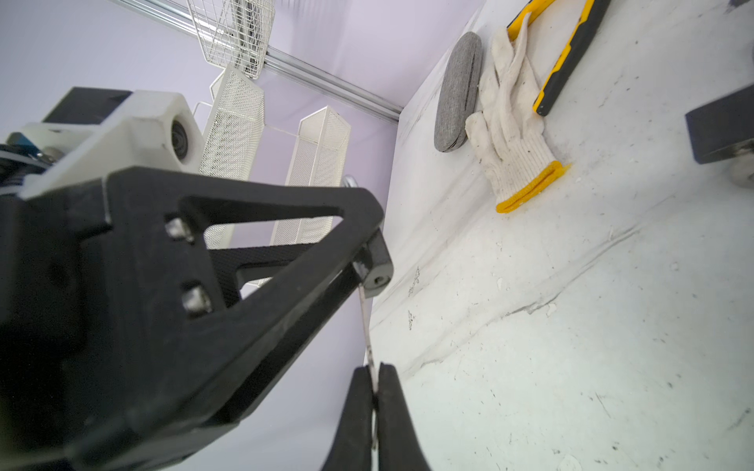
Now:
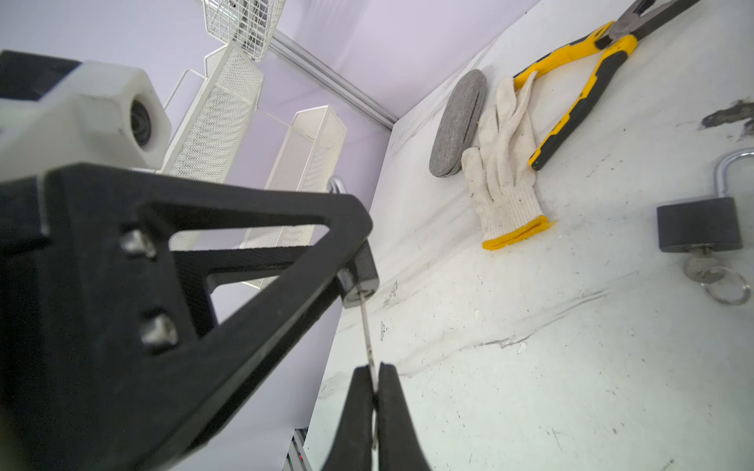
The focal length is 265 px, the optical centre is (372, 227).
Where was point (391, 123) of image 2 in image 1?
[397, 113]
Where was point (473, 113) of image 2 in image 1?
[471, 77]
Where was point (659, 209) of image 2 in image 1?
[688, 115]
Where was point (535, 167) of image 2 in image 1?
[541, 113]
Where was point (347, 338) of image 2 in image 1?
[381, 332]
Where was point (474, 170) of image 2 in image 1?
[479, 134]
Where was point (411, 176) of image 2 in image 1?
[421, 160]
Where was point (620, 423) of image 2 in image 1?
[675, 374]
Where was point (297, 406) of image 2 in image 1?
[341, 407]
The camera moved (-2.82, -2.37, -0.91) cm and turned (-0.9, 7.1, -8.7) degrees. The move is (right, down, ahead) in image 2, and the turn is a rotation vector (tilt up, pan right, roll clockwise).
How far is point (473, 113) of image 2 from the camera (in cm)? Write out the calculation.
Same point in image 1: (471, 77)
Lens distortion: small, but non-square pixels can throw off triangulation
Estimated depth ≈ 38.4 cm
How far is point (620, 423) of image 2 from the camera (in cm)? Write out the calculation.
Same point in image 1: (675, 374)
Lens distortion: small, but non-square pixels can throw off triangulation
Estimated depth ≈ 16.6 cm
